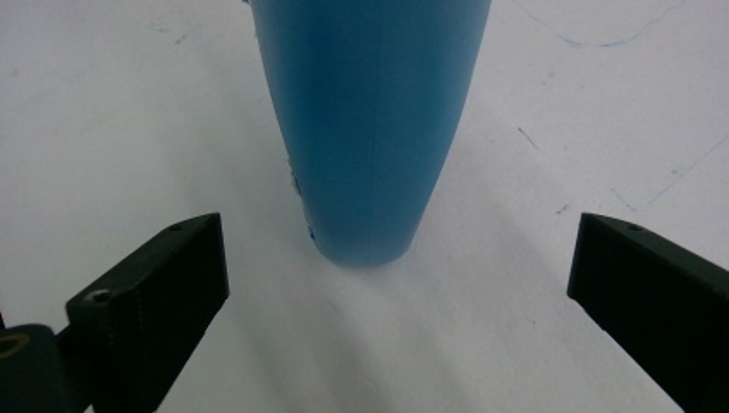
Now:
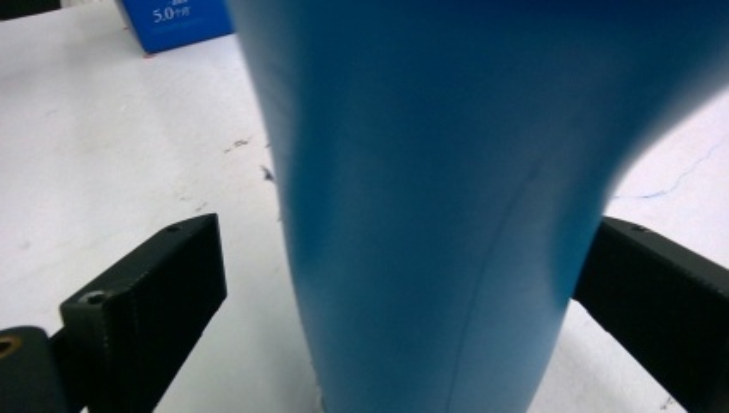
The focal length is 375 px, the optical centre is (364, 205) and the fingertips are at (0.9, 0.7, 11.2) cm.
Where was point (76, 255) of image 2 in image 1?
[68, 83]
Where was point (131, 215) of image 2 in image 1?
[112, 46]
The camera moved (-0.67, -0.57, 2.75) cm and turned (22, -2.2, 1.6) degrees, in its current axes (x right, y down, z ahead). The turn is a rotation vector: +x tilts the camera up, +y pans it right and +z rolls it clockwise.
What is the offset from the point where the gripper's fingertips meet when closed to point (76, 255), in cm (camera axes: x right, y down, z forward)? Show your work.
Match in image 1: (68, 83)
Lens distortion: small
Corrected for the turn = (68, 83) rotated by (-22, 2.2, -1.6) degrees = (101, 240)
Disparity in x = 101 - 76 = 25 px
Pixels from centre = 101 - 364 = -263 px
Depth = (focal length * move right - pixels from centre * move ahead) / disparity = (375 * (-0.67) - (-263) * 2.75) / 25 = (-251.25 - (-723.25)) / 25 = 472 / 25 = 18.9 cm
Right of the camera ~ -14.7 cm
Down from the camera ~ 2.5 cm
From the fingertips = (right, down, depth) - fingertips = (-14.7, 2.5, 18.9) - (0.9, 0.7, 11.2) = (-15.6, 1.8, 7.7) cm
Between the fingers? no
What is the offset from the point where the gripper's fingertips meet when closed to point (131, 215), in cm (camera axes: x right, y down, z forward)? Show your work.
Match in image 1: (112, 46)
Lens distortion: small
Corrected for the turn = (112, 46) rotated by (-22, 2.2, -1.6) degrees = (148, 206)
Disparity in x = 148 - 131 = 17 px
Pixels from centre = 148 - 364 = -216 px
Depth = (focal length * move right - pixels from centre * move ahead) / disparity = (375 * (-0.67) - (-216) * 2.75) / 17 = (-251.25 - (-594)) / 17 = 342.75 / 17 = 20.2 cm
Right of the camera = (x - centre x) * depth / focal length = (131 - 364) * 20.2 / 375 = -12.6 cm
Down from the camera = (y - centre y) * depth / focal length = (215 - 205) * 20.2 / 375 = 0.5 cm
From the fingertips = (right, down, depth) - fingertips = (-12.6, 0.5, 20.2) - (0.9, 0.7, 11.2) = (-13.5, -0.2, 9.0) cm
Between the fingers? no
